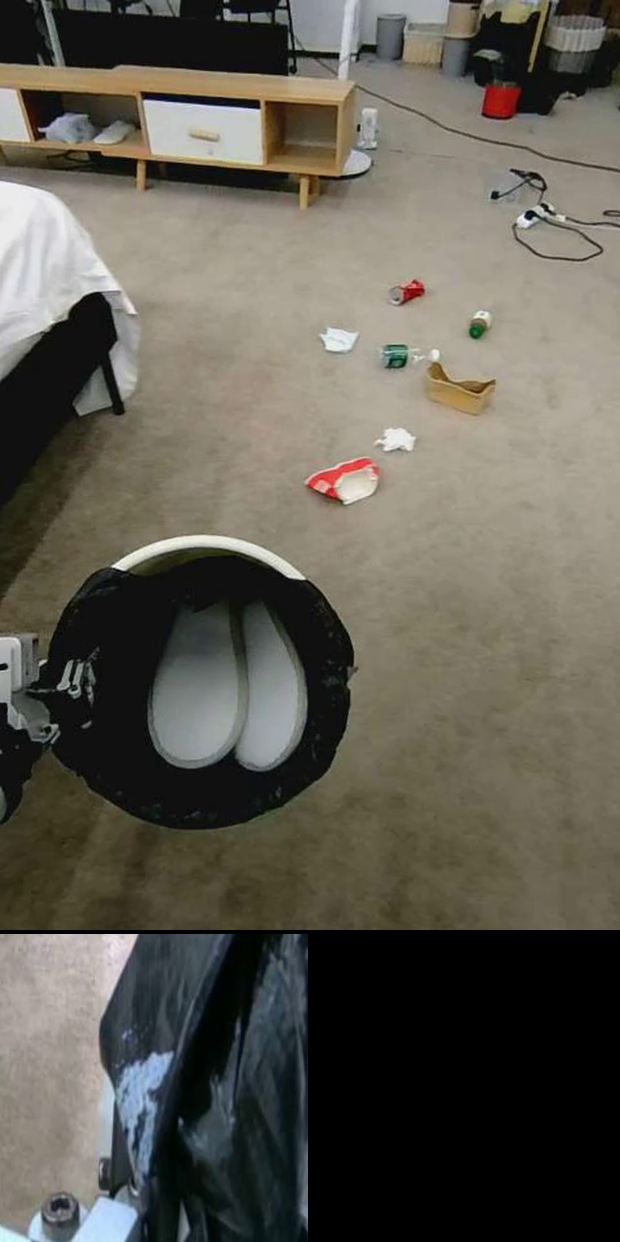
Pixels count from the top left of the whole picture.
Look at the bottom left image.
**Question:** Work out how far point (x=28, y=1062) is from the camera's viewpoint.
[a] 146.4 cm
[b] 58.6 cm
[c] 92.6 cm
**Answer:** b

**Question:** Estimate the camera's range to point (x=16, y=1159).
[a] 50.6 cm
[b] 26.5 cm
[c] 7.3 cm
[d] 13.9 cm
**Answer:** a

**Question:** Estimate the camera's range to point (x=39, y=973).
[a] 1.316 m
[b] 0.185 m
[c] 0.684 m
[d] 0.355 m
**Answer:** c

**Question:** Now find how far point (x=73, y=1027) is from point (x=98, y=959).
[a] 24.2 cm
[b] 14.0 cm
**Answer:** b

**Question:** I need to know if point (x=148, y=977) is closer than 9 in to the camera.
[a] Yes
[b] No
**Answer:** a

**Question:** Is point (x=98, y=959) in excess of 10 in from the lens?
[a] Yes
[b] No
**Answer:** a

